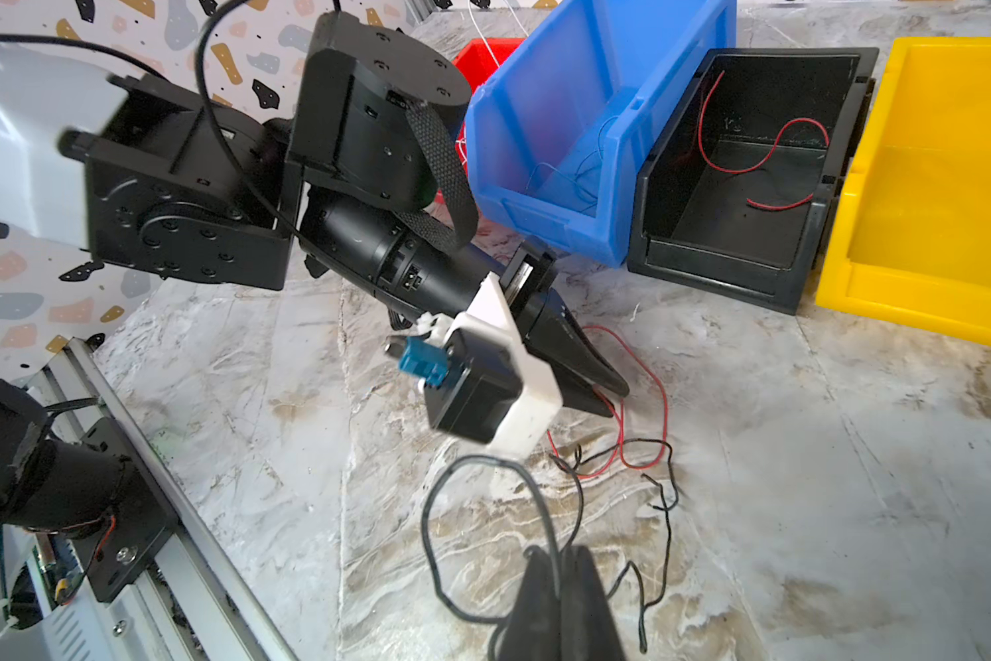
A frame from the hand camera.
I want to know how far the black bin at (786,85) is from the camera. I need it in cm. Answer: 34.8
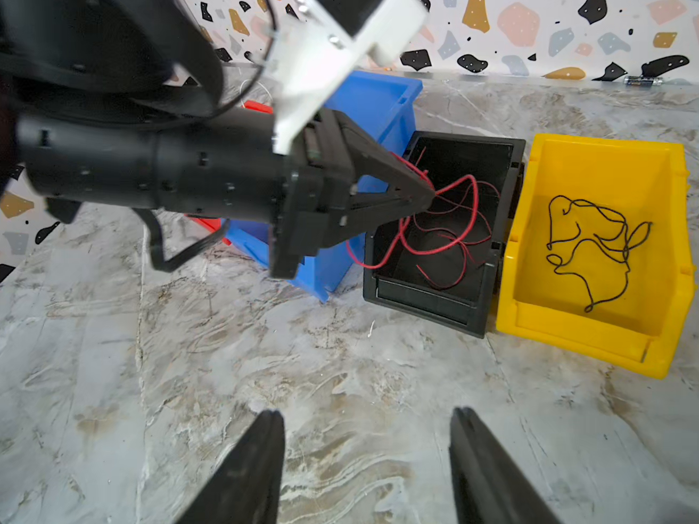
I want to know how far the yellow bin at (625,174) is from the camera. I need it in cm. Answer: 34.2
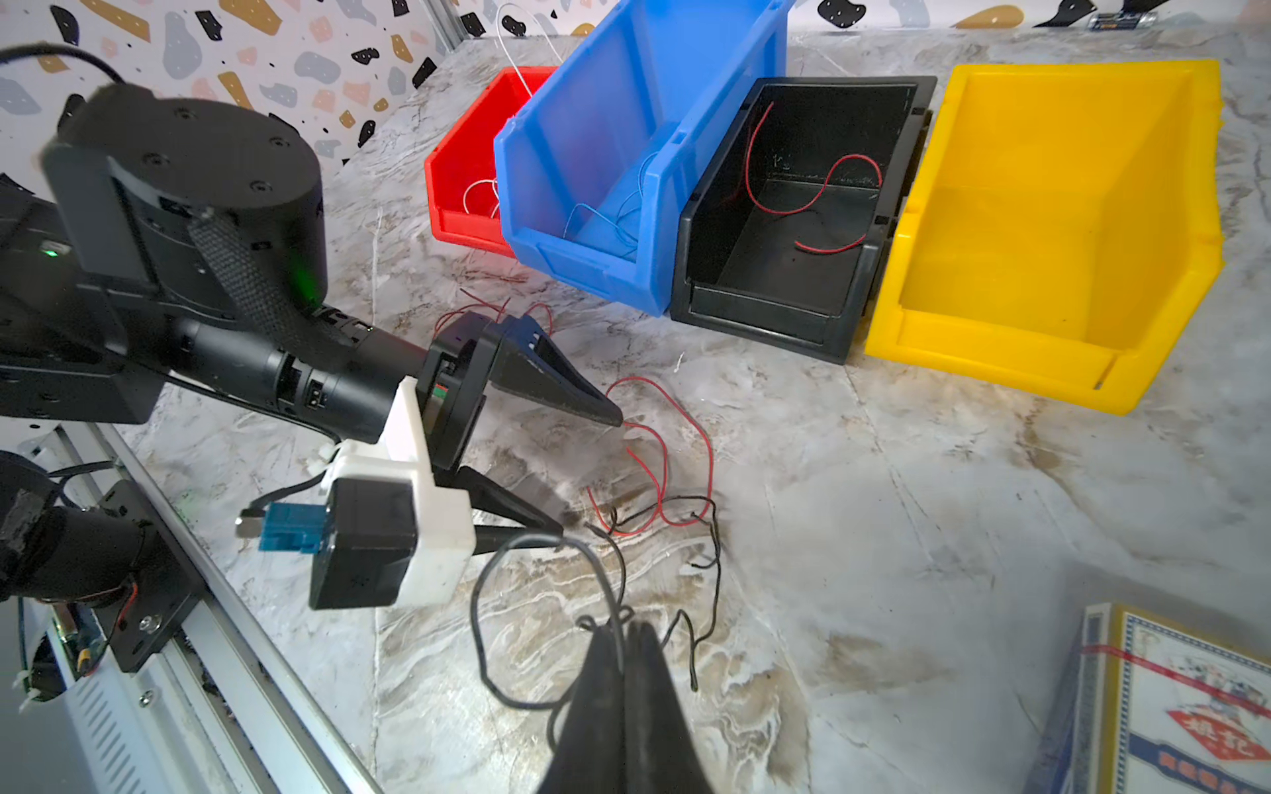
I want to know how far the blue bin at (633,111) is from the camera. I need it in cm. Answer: 43.2
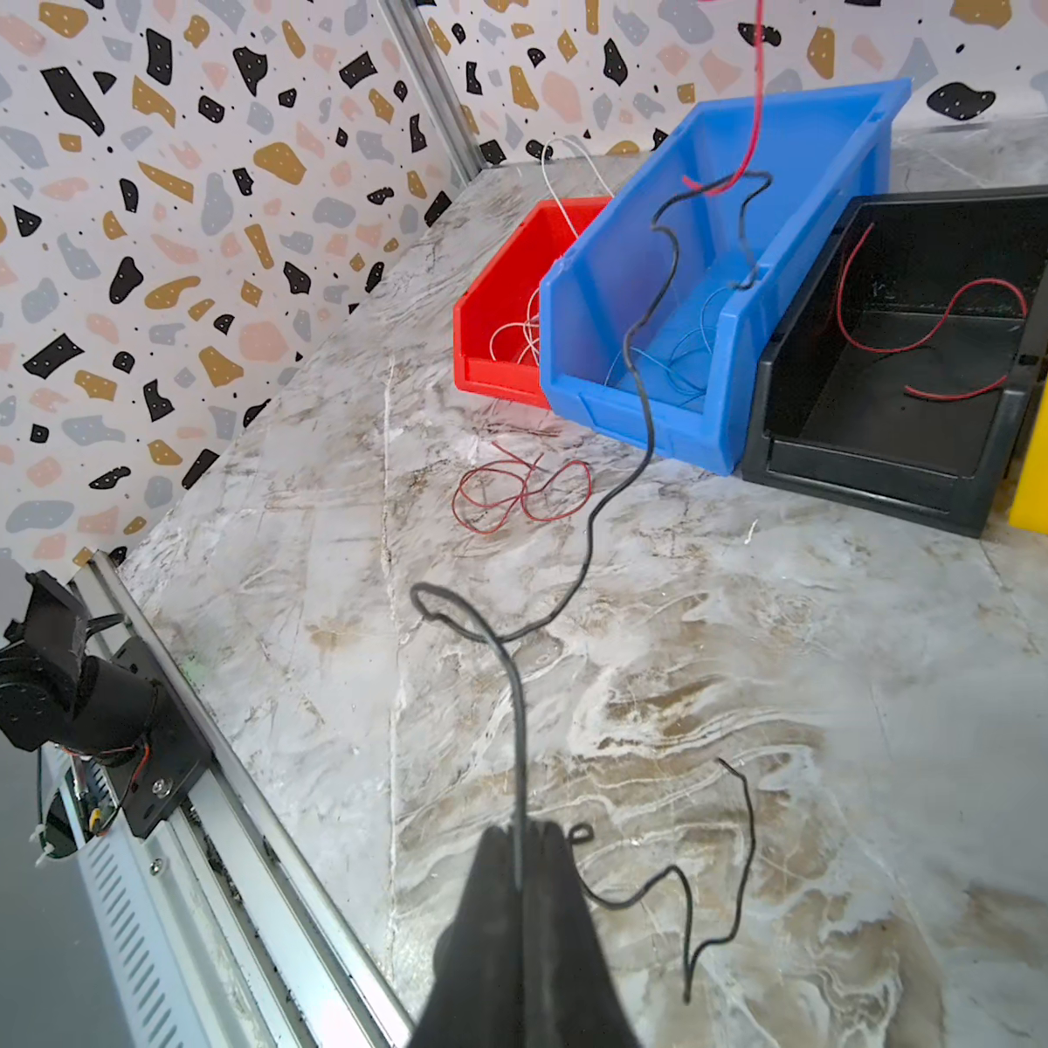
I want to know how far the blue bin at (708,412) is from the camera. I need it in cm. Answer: 34.0
